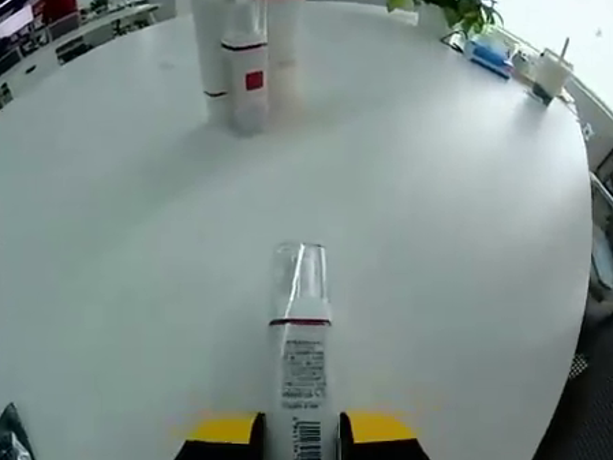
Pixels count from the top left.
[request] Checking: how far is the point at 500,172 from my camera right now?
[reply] 25cm
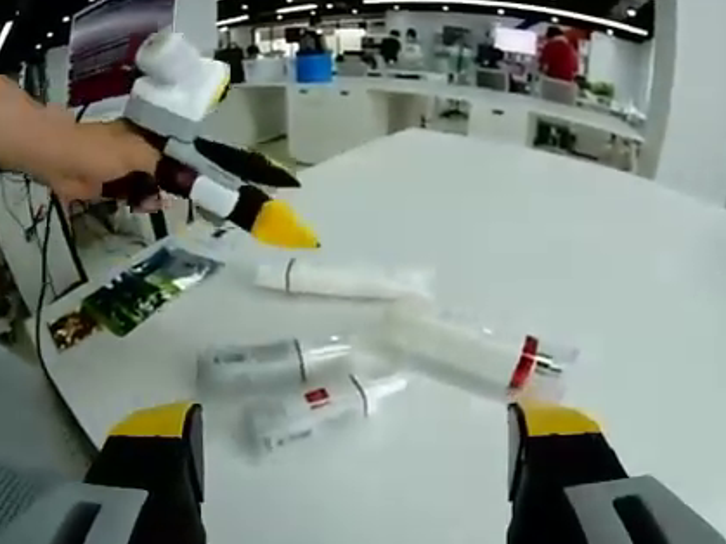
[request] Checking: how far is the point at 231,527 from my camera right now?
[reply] 18cm
